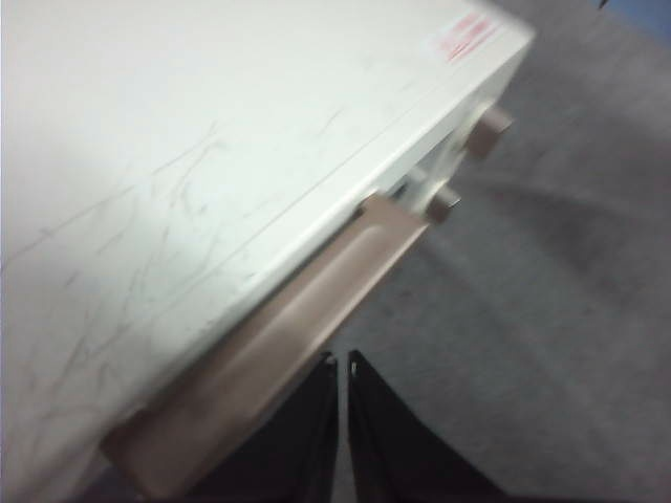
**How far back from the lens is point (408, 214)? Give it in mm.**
Point (408, 214) has a depth from the camera of 193 millimeters.

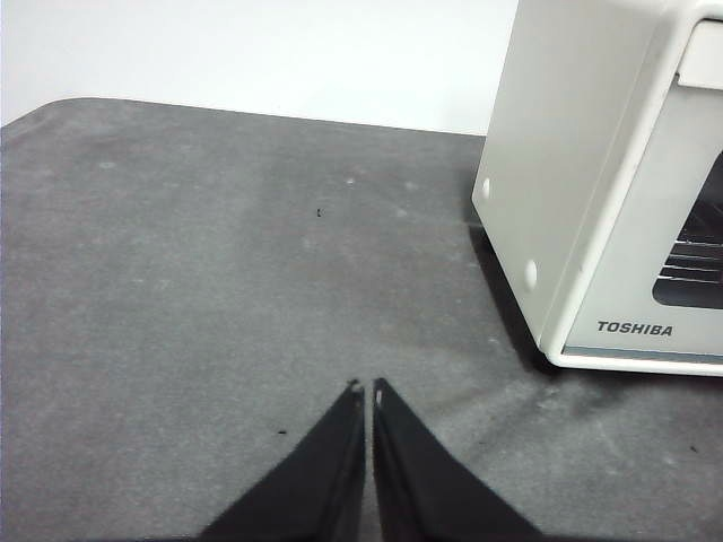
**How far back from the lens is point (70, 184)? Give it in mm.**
Point (70, 184) has a depth from the camera of 452 millimeters.

